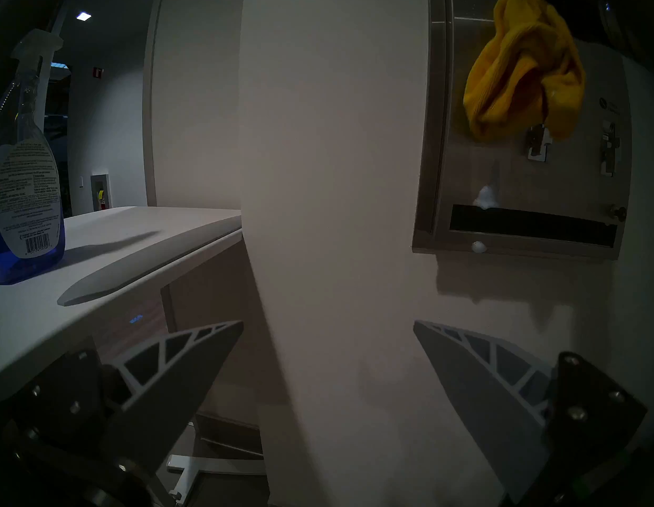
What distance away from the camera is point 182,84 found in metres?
0.630

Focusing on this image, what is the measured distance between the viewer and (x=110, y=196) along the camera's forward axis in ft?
8.500

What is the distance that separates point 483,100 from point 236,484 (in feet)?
4.272

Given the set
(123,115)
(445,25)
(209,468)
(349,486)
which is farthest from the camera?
(123,115)

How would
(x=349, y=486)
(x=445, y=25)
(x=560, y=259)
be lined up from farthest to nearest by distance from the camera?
(x=349, y=486)
(x=560, y=259)
(x=445, y=25)

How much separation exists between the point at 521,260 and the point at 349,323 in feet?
0.984

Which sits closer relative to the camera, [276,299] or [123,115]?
[276,299]

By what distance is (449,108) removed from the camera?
0.293m

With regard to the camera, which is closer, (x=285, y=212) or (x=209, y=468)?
(x=285, y=212)

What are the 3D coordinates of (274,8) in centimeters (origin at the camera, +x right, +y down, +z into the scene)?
(-8.0, -37.3, 32.7)

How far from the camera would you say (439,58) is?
11.65 inches

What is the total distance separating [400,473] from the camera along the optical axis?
1.749 ft

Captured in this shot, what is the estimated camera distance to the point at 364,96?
34.5 cm

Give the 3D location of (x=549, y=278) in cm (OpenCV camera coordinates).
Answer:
(36.5, 4.0, 37.2)

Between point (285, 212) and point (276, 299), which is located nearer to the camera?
point (285, 212)

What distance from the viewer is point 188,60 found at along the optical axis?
610 millimetres

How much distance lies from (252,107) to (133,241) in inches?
10.29

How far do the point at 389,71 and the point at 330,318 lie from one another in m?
0.395

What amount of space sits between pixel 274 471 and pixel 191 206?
30.58 inches

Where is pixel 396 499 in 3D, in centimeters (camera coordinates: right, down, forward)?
(18.4, 65.5, 56.6)

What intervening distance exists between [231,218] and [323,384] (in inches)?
14.24

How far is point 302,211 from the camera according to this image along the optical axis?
16.04 inches

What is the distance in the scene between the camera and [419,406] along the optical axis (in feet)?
1.545
